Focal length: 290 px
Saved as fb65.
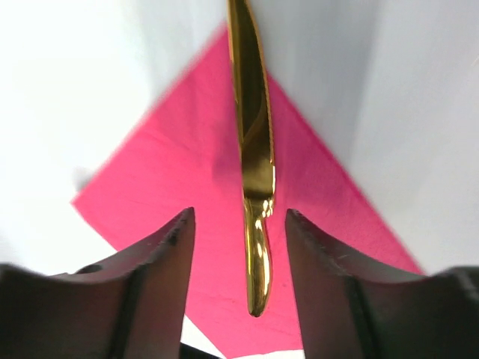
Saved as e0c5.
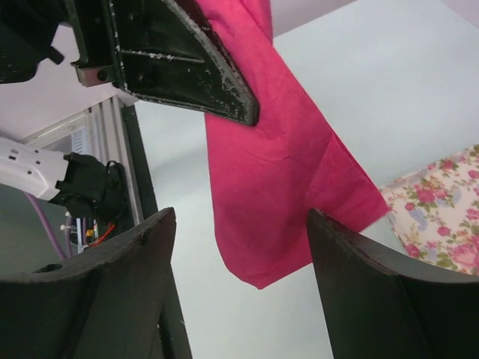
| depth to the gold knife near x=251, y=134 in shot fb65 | 15 cm |
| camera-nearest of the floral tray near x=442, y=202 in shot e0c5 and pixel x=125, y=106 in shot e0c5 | the floral tray near x=442, y=202 in shot e0c5 |
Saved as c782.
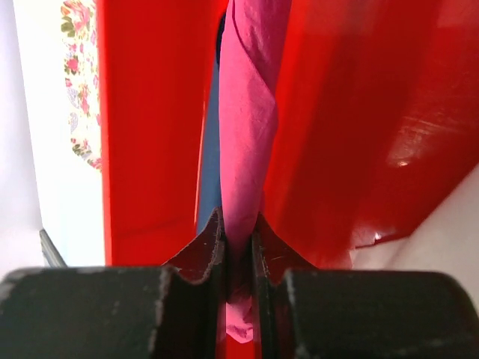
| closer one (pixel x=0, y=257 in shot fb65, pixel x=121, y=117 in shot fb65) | pixel x=121, y=117 in shot fb65 |
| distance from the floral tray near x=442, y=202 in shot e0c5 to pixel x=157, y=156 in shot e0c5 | 51 cm |
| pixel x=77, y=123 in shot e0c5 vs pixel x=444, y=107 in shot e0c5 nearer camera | pixel x=444, y=107 in shot e0c5 |
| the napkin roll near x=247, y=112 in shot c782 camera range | 9 cm |
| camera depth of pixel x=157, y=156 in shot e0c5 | 61 cm |
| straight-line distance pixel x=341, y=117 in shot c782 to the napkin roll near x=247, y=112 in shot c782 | 8 cm |
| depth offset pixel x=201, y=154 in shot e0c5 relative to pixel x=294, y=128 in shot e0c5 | 46 cm |
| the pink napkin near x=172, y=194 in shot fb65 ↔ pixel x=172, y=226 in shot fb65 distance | 8 cm |
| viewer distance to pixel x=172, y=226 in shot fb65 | 12 cm |
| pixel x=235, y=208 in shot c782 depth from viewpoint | 10 cm |
